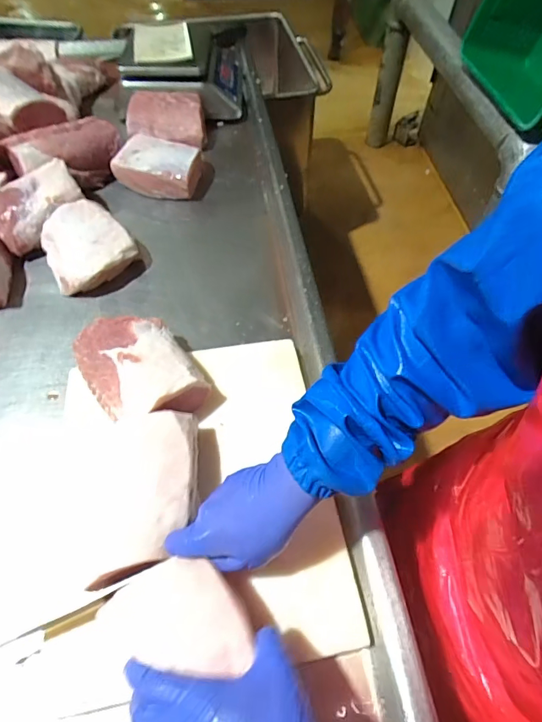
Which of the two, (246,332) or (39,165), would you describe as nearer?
(246,332)

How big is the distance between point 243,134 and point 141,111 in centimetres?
22.1

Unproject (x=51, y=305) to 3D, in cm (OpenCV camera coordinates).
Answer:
(-33.9, -8.5, 67.1)

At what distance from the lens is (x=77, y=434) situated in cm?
53.7

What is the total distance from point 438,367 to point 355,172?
2.267 metres

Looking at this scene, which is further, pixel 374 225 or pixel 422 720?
pixel 374 225

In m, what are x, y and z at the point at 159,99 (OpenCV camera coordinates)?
(-0.232, -0.546, 0.904)

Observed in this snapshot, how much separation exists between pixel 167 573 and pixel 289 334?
1.189 ft

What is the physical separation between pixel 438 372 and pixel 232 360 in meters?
0.325

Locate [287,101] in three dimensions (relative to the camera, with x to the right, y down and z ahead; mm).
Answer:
(53, -818, 1369)

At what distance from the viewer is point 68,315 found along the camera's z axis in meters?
0.658

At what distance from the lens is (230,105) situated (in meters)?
0.962

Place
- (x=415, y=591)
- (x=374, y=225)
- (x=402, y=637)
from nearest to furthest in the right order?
1. (x=402, y=637)
2. (x=415, y=591)
3. (x=374, y=225)

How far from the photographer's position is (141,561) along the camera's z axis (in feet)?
1.293

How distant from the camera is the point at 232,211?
2.653 ft

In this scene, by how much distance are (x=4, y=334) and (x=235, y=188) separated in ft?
1.596

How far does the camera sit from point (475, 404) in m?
0.326

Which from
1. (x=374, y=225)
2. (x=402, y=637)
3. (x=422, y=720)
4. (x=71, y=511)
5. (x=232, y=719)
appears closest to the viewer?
(x=232, y=719)

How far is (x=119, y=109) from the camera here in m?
0.976

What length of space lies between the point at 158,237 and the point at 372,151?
1.853 m

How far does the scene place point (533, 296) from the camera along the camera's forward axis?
240 mm

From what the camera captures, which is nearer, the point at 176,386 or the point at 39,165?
the point at 176,386

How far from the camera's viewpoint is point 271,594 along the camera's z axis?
1.419ft
